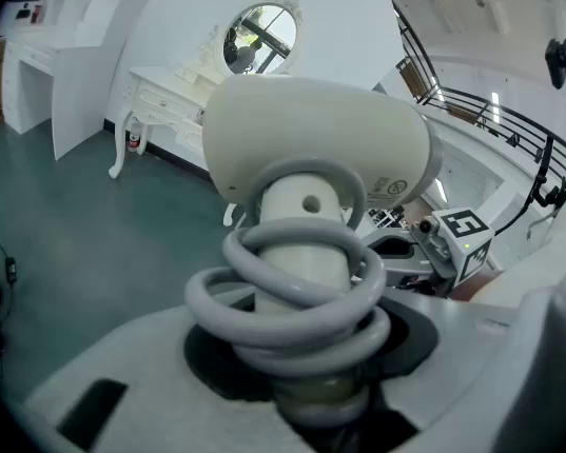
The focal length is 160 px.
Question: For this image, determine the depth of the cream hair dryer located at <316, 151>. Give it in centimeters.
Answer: 8.7 cm.

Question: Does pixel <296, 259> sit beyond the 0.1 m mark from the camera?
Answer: Nope.

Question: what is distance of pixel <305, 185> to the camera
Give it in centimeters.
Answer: 8.6 cm.

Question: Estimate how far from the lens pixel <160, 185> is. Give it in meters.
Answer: 1.164 m.

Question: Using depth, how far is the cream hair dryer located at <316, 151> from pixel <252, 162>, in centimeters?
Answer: 4.0 cm.

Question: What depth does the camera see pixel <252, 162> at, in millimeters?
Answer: 95 mm.

